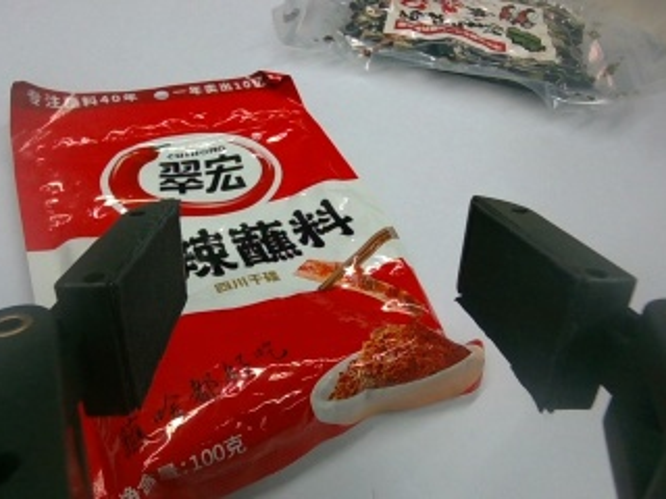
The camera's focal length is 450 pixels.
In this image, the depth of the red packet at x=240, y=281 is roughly 17.2 centimetres.
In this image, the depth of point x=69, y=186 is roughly 19.5 centimetres.
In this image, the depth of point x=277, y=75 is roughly 26.8 centimetres.
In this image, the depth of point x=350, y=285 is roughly 18.0 centimetres.
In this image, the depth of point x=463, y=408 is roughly 16.9 centimetres.
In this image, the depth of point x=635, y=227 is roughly 24.9 centimetres.
